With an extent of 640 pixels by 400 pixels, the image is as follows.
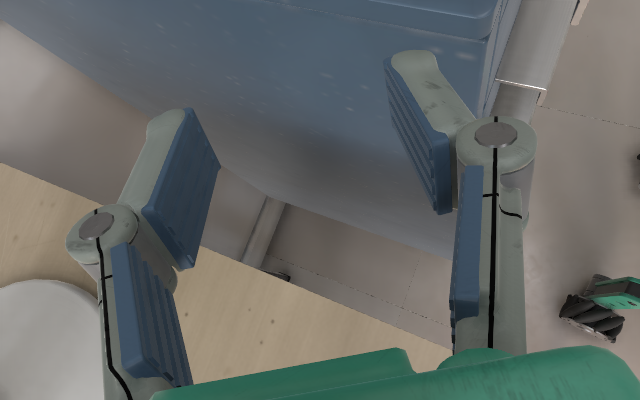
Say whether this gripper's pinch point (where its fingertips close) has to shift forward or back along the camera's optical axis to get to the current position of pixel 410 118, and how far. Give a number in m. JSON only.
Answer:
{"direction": "back", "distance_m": 0.022}

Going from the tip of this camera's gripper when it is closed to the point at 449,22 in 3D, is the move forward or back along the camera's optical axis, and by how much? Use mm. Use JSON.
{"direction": "forward", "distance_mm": 56}

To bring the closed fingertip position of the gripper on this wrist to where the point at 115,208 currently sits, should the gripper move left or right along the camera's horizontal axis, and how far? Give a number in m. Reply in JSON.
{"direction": "left", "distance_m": 0.039}

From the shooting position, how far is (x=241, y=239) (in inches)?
43.01

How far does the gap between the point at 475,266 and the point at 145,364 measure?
5.4cm

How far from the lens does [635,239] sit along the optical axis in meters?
0.992

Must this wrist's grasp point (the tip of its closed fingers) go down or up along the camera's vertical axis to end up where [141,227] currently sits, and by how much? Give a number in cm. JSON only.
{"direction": "down", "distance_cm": 2.4}

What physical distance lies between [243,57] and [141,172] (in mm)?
212

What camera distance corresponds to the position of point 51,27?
0.403 m

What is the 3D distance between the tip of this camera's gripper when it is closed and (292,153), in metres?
0.407

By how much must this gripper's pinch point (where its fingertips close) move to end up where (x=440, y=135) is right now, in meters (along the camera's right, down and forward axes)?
(0.031, 0.005, -0.033)

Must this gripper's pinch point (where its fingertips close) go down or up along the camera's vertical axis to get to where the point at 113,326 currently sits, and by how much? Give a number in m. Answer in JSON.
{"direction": "down", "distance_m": 0.040}

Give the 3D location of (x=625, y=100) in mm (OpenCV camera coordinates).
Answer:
(721, -235, 1066)

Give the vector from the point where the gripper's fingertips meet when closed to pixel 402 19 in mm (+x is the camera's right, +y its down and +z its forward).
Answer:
(42, -58, 66)

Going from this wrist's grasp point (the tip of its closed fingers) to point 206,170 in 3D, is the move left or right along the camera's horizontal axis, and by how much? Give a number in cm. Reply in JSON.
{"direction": "left", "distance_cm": 2.6}

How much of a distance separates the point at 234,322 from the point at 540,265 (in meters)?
0.889

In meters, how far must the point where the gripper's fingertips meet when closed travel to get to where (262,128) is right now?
0.352

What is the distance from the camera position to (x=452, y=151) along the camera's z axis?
0.096 meters

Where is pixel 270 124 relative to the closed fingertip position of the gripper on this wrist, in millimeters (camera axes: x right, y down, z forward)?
(-42, -56, 315)

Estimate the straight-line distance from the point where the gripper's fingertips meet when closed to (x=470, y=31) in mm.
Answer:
101
